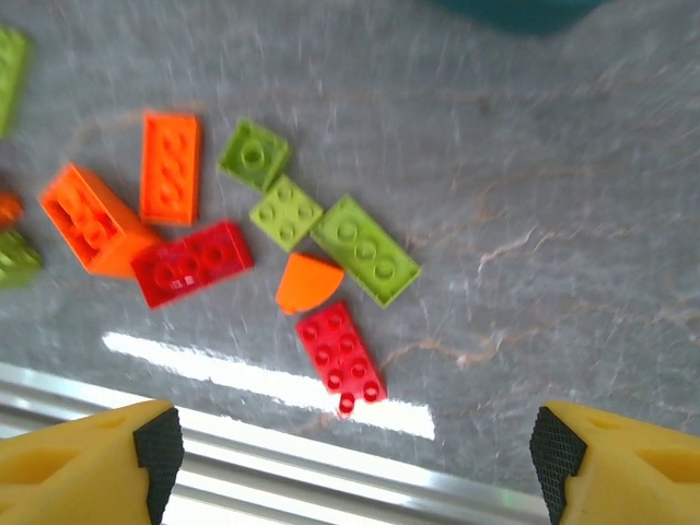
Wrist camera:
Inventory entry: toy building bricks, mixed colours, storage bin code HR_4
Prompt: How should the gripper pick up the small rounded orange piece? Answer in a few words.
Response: Gently, gripping it by its sides

Prompt: I'd like the distance from the camera to the red flat brick at pixel [342, 357]. Give it in meters. Roughly is fine. Tell me briefly.
Response: Somewhere near 0.26 m.

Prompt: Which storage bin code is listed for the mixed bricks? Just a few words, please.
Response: Bin code HR_4

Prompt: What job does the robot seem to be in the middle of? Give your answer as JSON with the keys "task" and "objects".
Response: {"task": "picking up or sorting scattered pieces", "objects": "toy building bricks"}

Prompt: How far is the spot at [614, 94] from me, looking through this camera (meters)? Roughly is fine. Answer in a sentence.
Response: It's about 0.26 m away.

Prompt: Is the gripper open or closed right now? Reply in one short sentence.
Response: The gripper is open, with its two jaws wide apart.

Prompt: Estimate how far from the lens the long lime brick at pixel [364, 249] is. Give it in meters. Roughly is fine. Answer in a sentence.
Response: I'd estimate 0.26 m.

